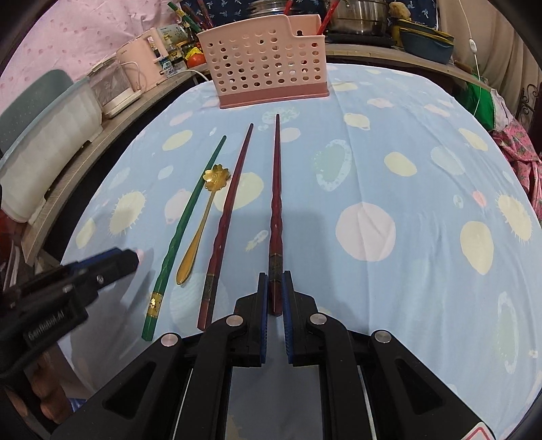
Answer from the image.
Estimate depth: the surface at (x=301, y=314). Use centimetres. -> 8.6 centimetres
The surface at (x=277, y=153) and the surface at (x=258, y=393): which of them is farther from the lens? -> the surface at (x=277, y=153)
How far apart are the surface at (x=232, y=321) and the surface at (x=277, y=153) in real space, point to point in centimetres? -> 17.1 centimetres
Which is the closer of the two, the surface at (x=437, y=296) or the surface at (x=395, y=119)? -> the surface at (x=437, y=296)
